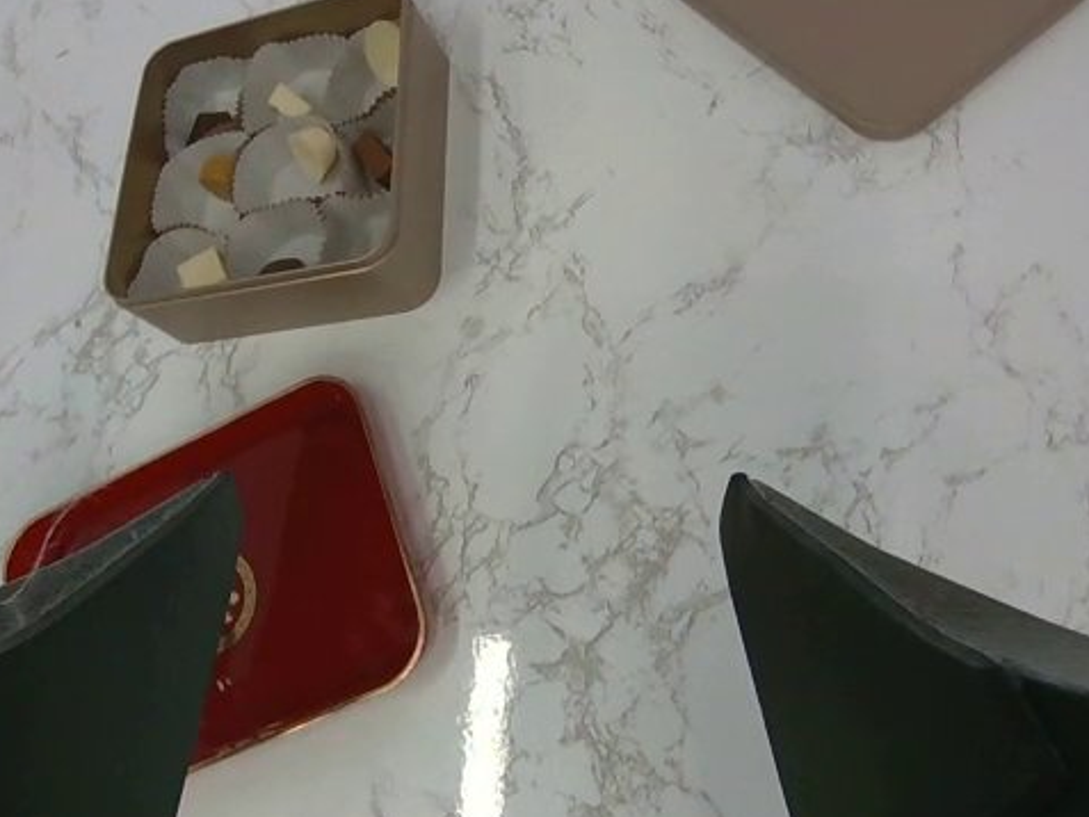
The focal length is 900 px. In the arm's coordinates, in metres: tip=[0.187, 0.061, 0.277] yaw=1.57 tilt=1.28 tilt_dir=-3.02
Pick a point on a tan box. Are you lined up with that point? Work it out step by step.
Tan box: pixel (391, 281)
Going straight down, the gripper lands at: (706, 646)
Gap right in the image ~ -0.139 m
Gap up in the image ~ 0.186 m
Image right, in the arm's axes = (cos(yaw), sin(yaw)) = (cos(1.57), sin(1.57)) = (0.001, 1.000)
Image up, in the arm's axes = (-sin(yaw), cos(yaw)) = (-1.000, 0.001)
Move = gap right * image right + gap up * image up = -0.139 * (0.001, 1.000) + 0.186 * (-1.000, 0.001) = (-0.186, -0.139) m
New position = tip + move = (0.187, 0.061) + (-0.186, -0.139) = (0.001, -0.078) m
Length of the move = sqrt((-0.186)**2 + (-0.139)**2) = 0.232 m
Lined up (within 0.02 m)? 0.232 >= 0.02, so no
